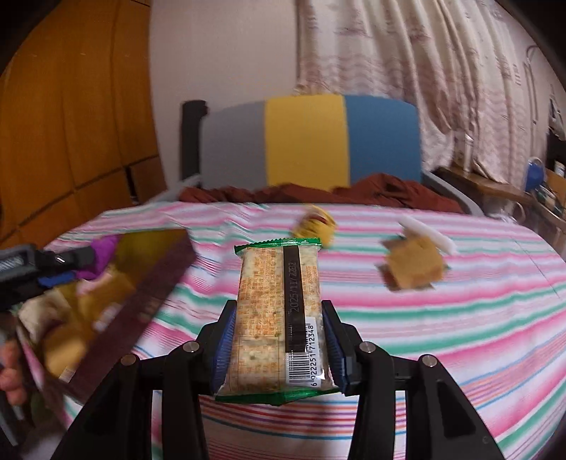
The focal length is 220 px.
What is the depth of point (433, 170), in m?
0.92
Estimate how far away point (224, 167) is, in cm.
102.5
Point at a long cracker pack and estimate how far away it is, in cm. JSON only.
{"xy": [279, 308], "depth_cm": 10.5}
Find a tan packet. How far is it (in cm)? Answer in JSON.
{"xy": [412, 265], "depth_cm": 22.2}
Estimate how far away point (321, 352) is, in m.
0.09
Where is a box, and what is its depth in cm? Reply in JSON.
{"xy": [141, 301], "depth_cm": 19.2}
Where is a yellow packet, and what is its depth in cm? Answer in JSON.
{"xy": [315, 224], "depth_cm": 30.2}
